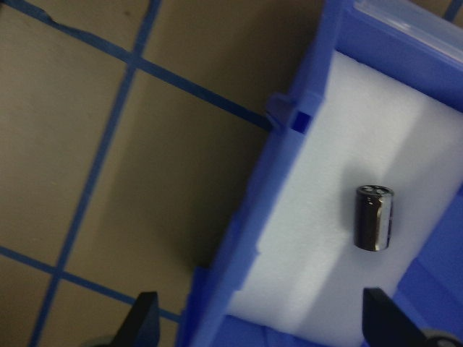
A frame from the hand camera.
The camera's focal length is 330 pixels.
Tell me the sideways offset of the capacitor at x=373, y=199 relative to the end effector.
11.6 centimetres right
Robot, how far forward along the approach axis is the capacitor at x=373, y=199 from your fingertips?
14.9 centimetres
For the capacitor at x=373, y=199, give the up-or-down offset from the gripper's boresight in the wrist image.
2.1 centimetres up
